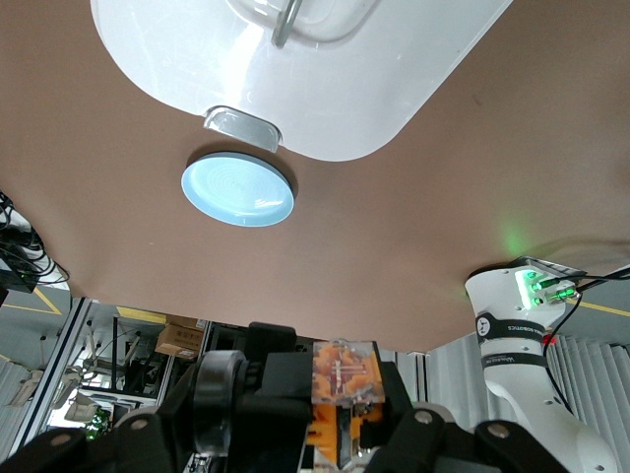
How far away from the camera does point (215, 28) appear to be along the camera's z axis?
0.25 meters

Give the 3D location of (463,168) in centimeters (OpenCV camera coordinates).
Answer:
(21.5, -10.3, 56.0)

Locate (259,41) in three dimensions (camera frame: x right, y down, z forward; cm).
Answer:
(-3.9, -13.3, 25.7)

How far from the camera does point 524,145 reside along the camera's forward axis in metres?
0.51

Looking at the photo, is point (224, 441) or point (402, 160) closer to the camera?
point (224, 441)

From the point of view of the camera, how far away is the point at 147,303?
46.83 inches

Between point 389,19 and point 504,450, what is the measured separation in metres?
0.24

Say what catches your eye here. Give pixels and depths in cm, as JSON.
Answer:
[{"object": "light blue plate", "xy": [238, 189], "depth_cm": 64.2}, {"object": "white box", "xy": [325, 79], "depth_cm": 27.7}, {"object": "brown table", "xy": [491, 148], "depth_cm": 52.3}, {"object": "grey side clip", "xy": [241, 126], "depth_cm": 32.0}, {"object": "orange switch", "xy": [343, 395], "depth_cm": 11.9}]

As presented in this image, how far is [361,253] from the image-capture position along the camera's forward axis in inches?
31.60

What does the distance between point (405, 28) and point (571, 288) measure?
0.71 m

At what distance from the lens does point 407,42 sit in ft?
0.82

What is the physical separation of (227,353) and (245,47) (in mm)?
213

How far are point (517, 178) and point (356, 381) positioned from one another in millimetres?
546

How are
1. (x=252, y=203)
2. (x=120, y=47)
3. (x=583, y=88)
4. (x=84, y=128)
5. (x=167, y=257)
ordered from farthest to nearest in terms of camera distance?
(x=167, y=257) → (x=252, y=203) → (x=84, y=128) → (x=583, y=88) → (x=120, y=47)

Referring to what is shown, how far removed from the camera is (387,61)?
0.26 meters

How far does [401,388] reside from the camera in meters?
0.13

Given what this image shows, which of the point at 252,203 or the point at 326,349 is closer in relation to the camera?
the point at 326,349

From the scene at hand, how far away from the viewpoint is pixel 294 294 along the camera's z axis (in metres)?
1.02
